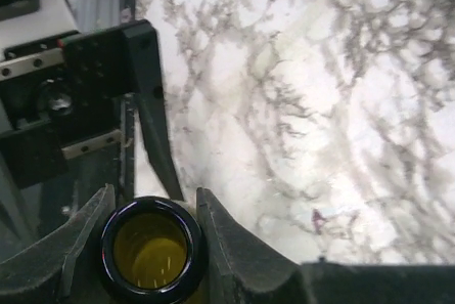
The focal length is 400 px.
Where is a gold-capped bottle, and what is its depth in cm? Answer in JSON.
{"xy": [154, 254], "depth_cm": 12.4}
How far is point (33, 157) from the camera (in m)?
0.279
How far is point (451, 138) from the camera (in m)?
0.391
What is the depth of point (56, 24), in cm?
25.0
